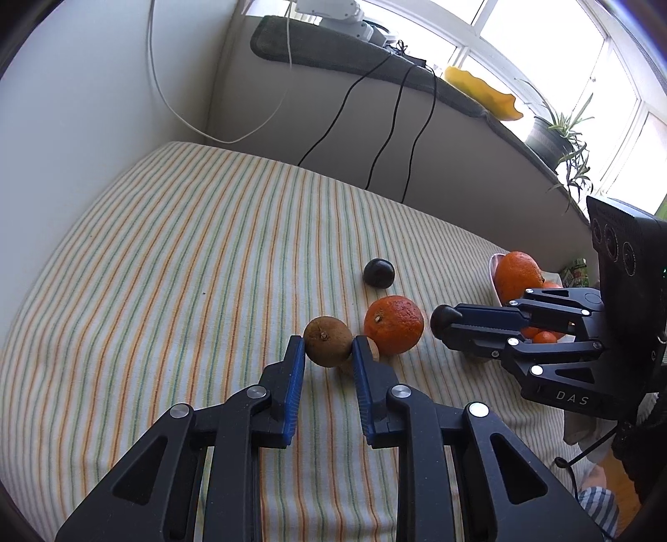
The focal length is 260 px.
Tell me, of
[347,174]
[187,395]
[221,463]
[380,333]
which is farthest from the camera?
[347,174]

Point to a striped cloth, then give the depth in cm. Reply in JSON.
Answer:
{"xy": [187, 249], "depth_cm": 15.7}

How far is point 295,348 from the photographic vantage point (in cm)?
10.8

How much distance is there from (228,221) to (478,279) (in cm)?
27.5

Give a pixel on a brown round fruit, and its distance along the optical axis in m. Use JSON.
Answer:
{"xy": [327, 347], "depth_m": 0.115}

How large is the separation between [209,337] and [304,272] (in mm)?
82

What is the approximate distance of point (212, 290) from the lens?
5.76 inches

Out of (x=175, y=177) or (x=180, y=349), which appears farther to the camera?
(x=175, y=177)

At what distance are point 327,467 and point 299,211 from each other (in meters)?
0.198

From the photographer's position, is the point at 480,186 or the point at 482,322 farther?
the point at 480,186

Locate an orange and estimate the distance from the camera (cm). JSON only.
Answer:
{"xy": [394, 324], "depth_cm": 14.2}

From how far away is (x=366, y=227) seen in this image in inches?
9.60

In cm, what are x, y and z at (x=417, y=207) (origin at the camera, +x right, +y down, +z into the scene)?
(19.0, -14.8, 51.2)

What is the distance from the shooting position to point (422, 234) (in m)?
0.282

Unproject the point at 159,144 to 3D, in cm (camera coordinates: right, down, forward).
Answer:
(-20.6, -16.1, 23.1)

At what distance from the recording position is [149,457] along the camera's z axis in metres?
0.043

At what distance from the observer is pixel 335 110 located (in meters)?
0.346

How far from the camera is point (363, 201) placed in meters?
0.276

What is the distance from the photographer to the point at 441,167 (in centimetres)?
43.2

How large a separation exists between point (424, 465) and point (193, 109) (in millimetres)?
441
